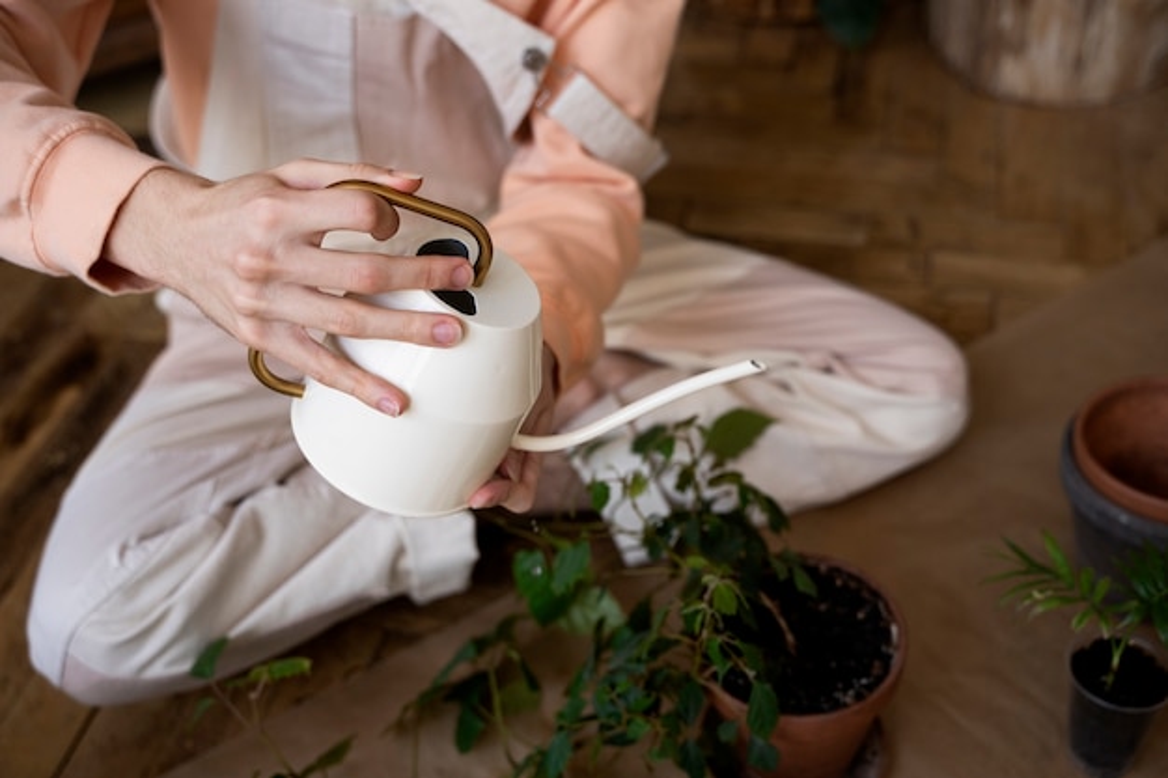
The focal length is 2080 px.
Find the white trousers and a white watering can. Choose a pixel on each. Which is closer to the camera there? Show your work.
White trousers: pixel (327, 555), depth ≈ 140.6 cm
White watering can: pixel (446, 390), depth ≈ 101.1 cm
Comparison: 101.1 < 140.6
Closer: white watering can
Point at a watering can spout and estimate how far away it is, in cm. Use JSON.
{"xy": [637, 409], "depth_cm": 104.7}
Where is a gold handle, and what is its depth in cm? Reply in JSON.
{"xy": [409, 206], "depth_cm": 97.3}
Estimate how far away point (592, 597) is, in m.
1.352
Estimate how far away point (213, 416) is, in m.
1.445
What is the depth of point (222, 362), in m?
1.488
